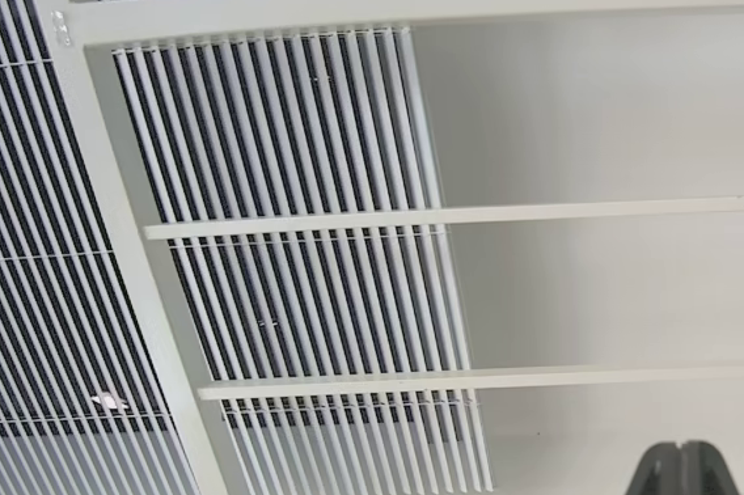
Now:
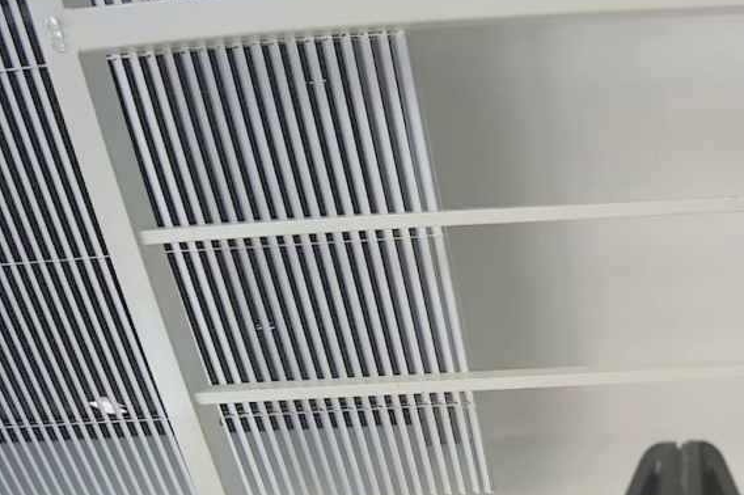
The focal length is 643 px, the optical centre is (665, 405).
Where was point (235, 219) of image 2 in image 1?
[238, 215]
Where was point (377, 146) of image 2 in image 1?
[381, 142]
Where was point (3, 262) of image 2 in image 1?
[6, 256]
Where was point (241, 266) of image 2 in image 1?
[244, 262]
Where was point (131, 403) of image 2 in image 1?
[133, 399]
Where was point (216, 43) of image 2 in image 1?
[221, 39]
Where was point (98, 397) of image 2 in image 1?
[101, 392]
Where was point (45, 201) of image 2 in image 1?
[48, 195]
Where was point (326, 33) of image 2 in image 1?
[331, 29]
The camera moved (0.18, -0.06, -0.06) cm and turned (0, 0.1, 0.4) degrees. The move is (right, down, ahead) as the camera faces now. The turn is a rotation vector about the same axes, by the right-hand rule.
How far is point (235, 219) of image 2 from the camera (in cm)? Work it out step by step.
Match in image 1: (238, 215)
Lens distortion: too large to triangulate
Depth ≈ 74.6 cm
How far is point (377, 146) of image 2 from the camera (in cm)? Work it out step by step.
Match in image 1: (381, 142)
Lens distortion: small
Corrected for the turn = (381, 142) rotated by (0, -0.1, -0.4) degrees = (378, 144)
Shift in y = 144 - 146 = -2 px, too small to triangulate
Depth ≈ 73.2 cm
